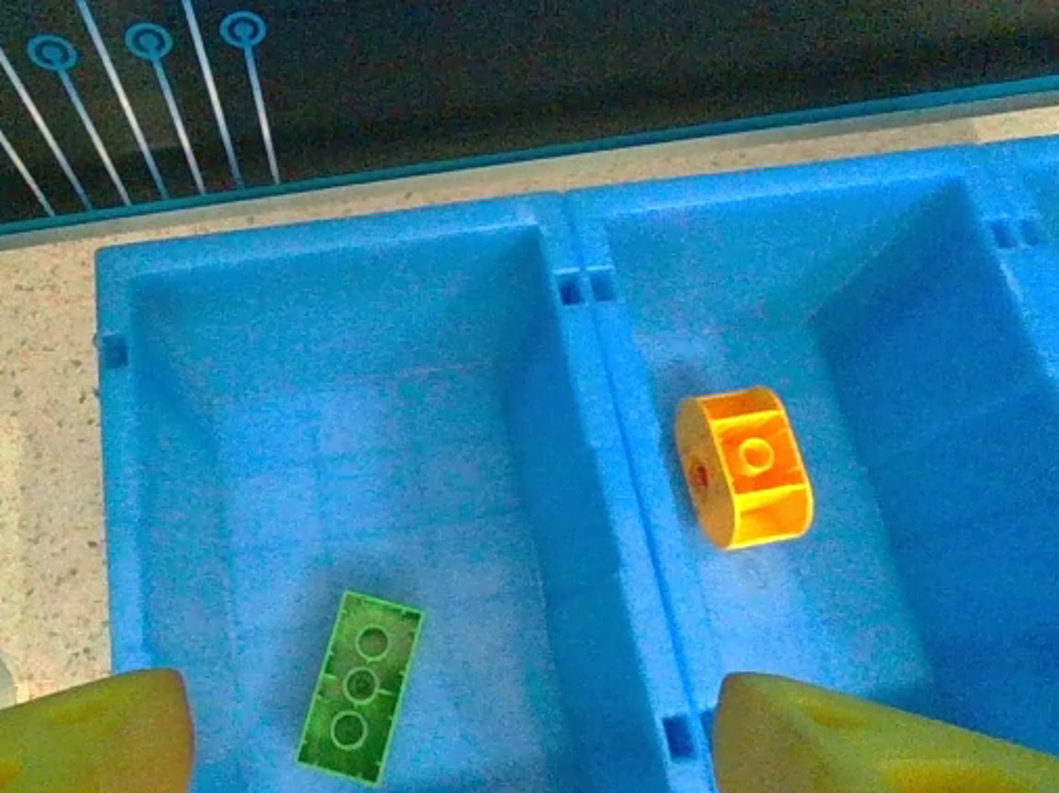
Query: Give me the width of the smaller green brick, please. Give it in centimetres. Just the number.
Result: 3.2
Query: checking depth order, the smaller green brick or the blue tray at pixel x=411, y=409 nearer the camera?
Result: smaller green brick
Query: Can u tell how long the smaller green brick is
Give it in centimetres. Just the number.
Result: 6.4
